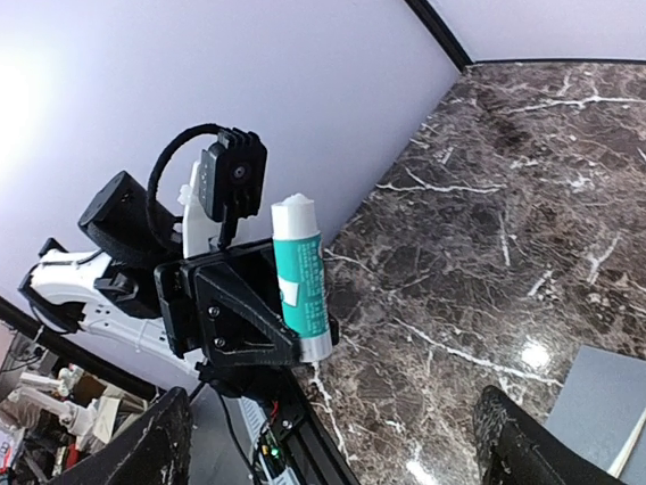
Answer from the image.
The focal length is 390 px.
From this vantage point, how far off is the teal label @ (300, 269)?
0.185 m

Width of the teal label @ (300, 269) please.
0.021 m

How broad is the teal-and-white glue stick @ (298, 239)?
0.022 m

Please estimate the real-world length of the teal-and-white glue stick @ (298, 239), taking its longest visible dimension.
0.086 m

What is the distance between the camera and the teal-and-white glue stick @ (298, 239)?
0.184 m

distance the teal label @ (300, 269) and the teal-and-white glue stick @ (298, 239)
0.014 m

